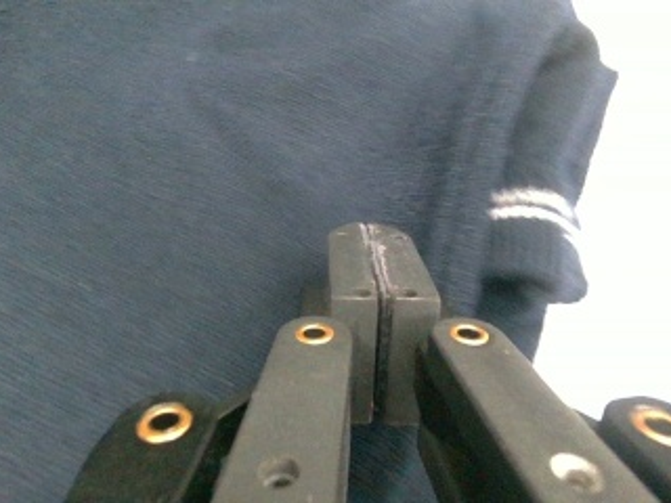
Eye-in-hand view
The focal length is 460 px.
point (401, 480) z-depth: 90 mm
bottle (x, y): can't see any bottle
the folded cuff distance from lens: 110 mm
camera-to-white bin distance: can't see any white bin
